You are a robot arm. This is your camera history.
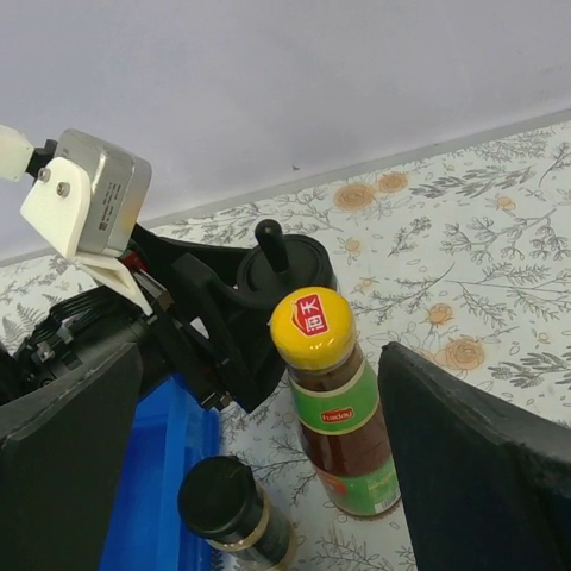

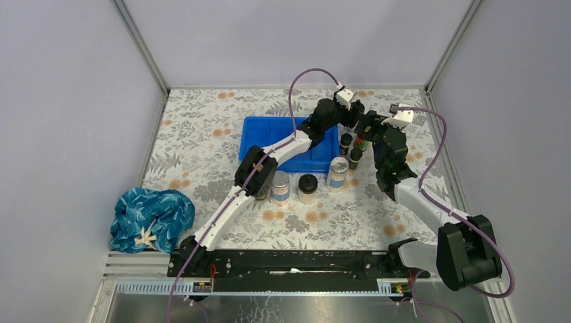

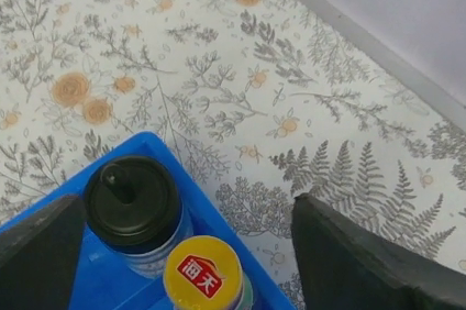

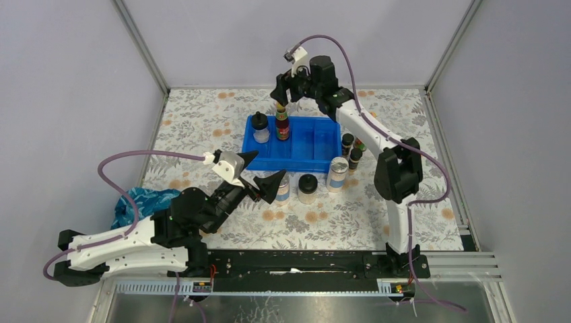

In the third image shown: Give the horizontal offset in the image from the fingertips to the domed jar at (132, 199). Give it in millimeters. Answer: left 34 mm
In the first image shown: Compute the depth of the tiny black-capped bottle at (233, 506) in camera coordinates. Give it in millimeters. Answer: around 249 mm
